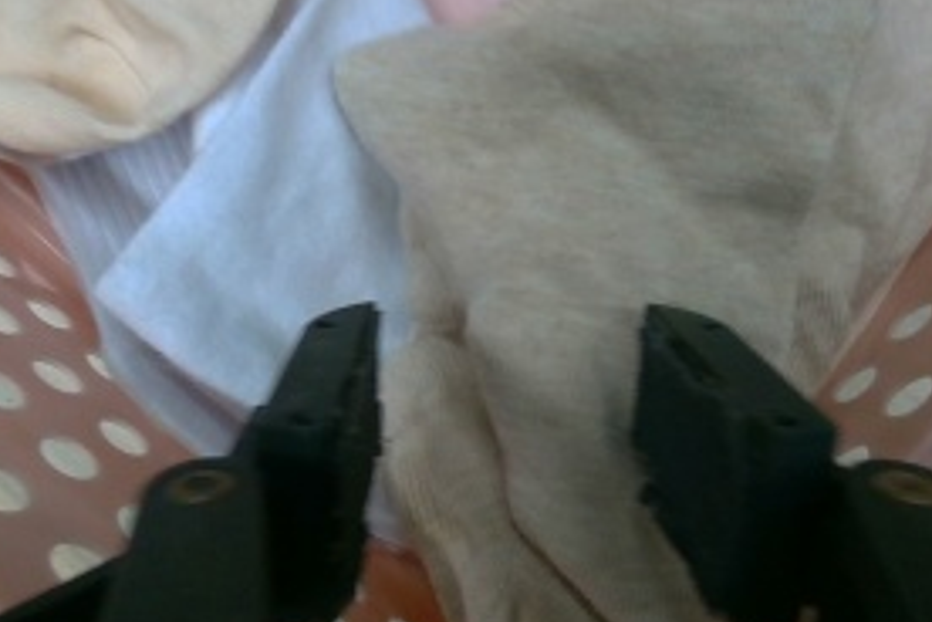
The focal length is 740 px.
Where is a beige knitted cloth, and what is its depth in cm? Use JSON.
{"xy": [687, 136], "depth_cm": 10.8}
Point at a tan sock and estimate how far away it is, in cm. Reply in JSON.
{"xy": [75, 21], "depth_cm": 13.7}
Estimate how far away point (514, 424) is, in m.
0.106
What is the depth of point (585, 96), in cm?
11.1
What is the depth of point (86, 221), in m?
0.150
